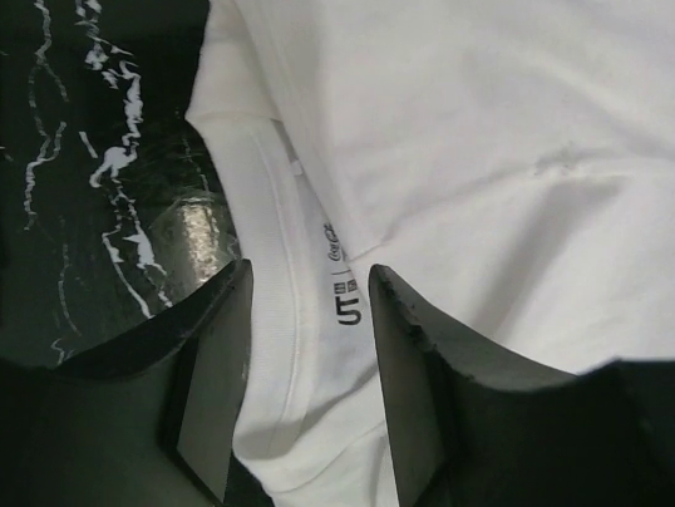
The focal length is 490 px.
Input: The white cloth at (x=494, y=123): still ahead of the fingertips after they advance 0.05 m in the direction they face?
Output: Yep.
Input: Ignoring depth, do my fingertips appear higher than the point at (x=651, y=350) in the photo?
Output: Yep.
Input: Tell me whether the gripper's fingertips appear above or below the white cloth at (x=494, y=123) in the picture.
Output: The gripper's fingertips appear below the white cloth at (x=494, y=123) in the picture.
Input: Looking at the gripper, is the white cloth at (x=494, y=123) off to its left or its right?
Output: It's right for the white cloth at (x=494, y=123).
